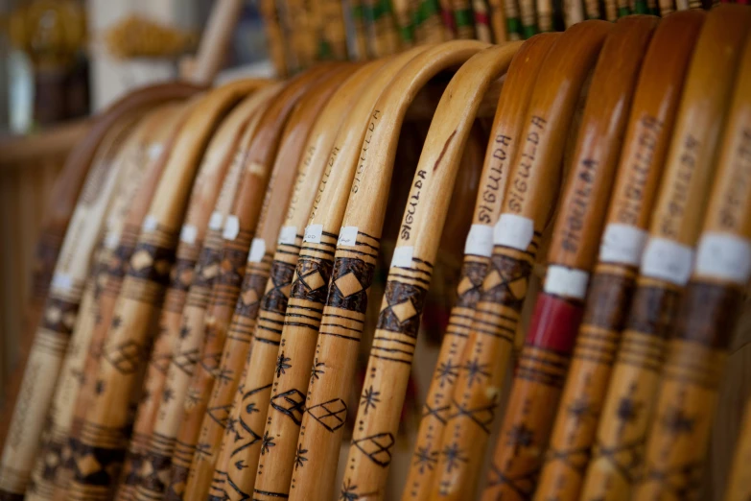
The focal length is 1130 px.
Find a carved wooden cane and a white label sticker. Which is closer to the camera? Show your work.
Carved wooden cane: at (235, 266), depth ≈ 77.6 cm
White label sticker: at (668, 261), depth ≈ 57.4 cm
Comparison: 57.4 < 77.6
Closer: white label sticker
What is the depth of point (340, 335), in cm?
67.4
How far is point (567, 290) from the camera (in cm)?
60.4
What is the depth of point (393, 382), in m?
0.646
